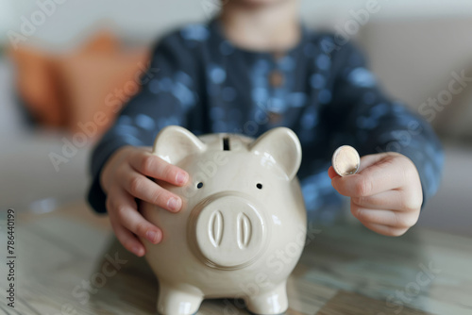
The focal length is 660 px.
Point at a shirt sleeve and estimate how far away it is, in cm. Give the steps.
Location: (150, 108)
Endpoints: (88, 199), (190, 52)
Size in the image = sqrt((190 - 88)**2 + (199 - 52)**2) = 179 px
True size ~ 20.3 cm
Distance = focal length * true size / size in the image = 660 * 20.3 / 179 = 74.8 cm
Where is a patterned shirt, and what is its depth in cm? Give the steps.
Location: (270, 102)
Endpoints: (134, 96), (431, 130)
Size in the image = sqrt((431 - 134)**2 + (130 - 96)**2) = 299 px
True size ~ 36.0 cm
Distance = focal length * true size / size in the image = 660 * 36.0 / 299 = 79.5 cm
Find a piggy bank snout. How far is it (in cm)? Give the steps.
Location: (227, 231)
Endpoints: (193, 210), (261, 251)
Size in the image = sqrt((261 - 193)**2 + (251 - 210)**2) = 79 px
True size ~ 5.9 cm
Distance = focal length * true size / size in the image = 660 * 5.9 / 79 = 49.3 cm
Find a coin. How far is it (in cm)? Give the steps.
Location: (345, 160)
Endpoints: (345, 145), (345, 175)
Size in the image = 175 - 145 = 30 px
True size ~ 2.3 cm
Distance = focal length * true size / size in the image = 660 * 2.3 / 30 = 50.6 cm
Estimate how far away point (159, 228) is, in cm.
50.5
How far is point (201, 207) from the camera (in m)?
0.489
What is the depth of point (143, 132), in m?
0.683
